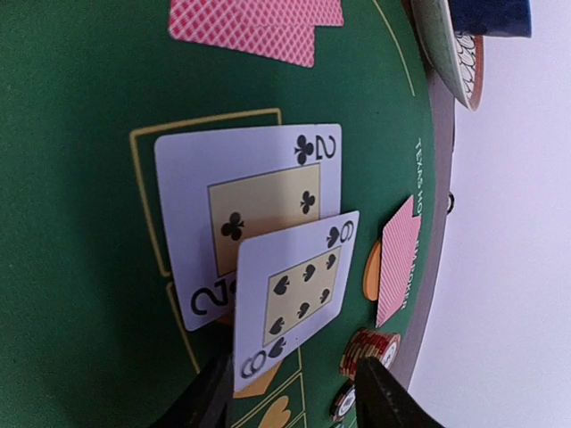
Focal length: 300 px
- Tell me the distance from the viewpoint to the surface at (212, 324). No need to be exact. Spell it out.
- Ten centimetres
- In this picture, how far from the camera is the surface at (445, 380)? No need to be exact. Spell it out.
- Forty-five centimetres
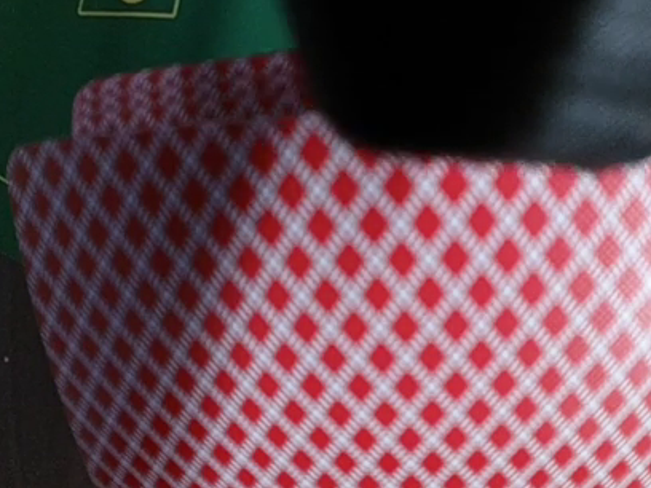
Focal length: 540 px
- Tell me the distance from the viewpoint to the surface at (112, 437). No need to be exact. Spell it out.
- Five centimetres
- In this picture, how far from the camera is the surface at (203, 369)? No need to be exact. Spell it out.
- Four centimetres
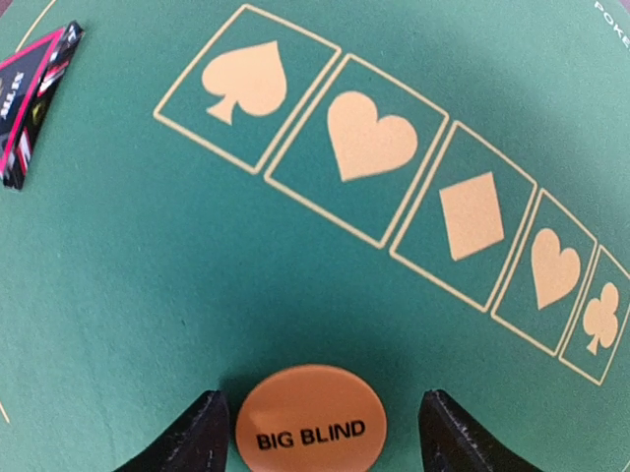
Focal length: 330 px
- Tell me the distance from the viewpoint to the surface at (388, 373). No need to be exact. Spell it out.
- Ten centimetres
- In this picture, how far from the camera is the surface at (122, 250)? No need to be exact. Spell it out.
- Nine centimetres
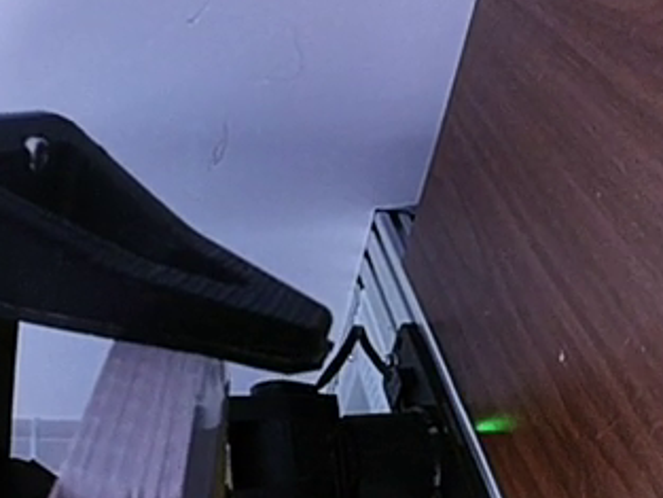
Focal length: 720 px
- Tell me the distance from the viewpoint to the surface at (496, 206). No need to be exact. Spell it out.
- Forty-one centimetres
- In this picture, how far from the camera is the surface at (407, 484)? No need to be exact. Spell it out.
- Forty-four centimetres
